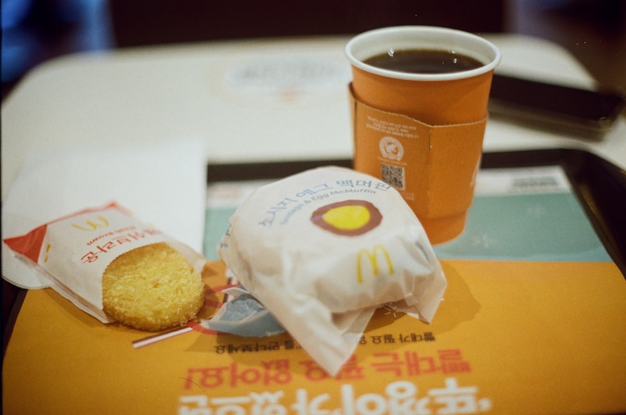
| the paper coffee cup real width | 8 cm |
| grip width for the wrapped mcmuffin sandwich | 12 cm |
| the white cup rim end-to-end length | 9 cm |
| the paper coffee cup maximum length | 13 cm |
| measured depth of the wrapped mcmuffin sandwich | 39 cm |
